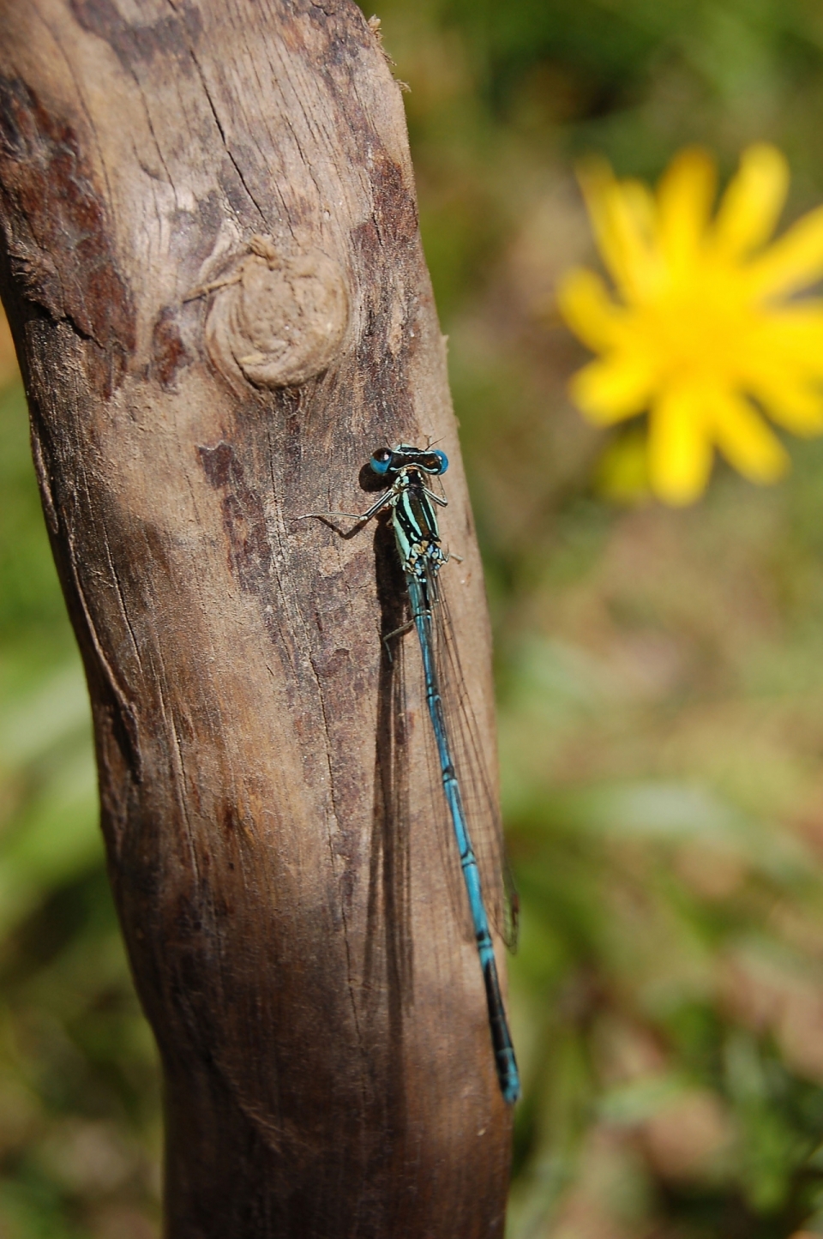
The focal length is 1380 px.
Query: Tell me the distance from the viewpoint to the wood knot. Measure in centimeters. No need to be exact.
Result: 7 cm.
Query: Tell me the distance from the viewpoint to the damselfly at pixel <425, 622>. Measure in centimeters. No need to be exact.
Result: 8 cm.
Query: Tell me the distance from the viewpoint to pixel <307, 543>. Measure in centimeters. No need to be exact.
Result: 7 cm.
Query: Tell me the distance from the viewpoint to pixel <481, 736>. Measure in centimeters. No need to be exact.
Result: 8 cm.
